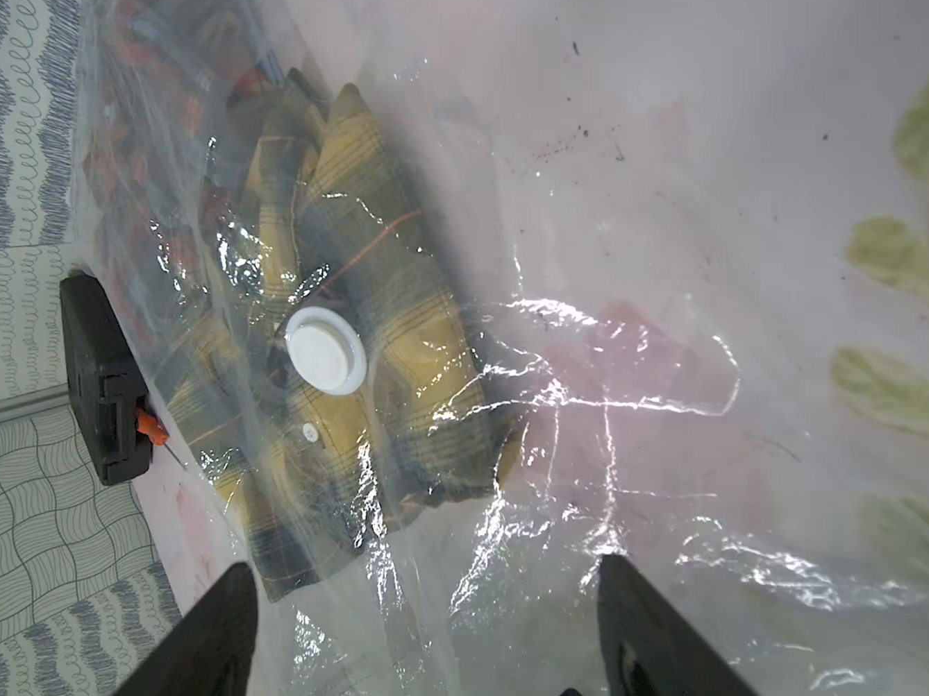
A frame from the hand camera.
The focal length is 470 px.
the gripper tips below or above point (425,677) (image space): above
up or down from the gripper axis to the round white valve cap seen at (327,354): down
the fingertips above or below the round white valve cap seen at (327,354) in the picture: below
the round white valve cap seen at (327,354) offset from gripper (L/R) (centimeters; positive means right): -5.3
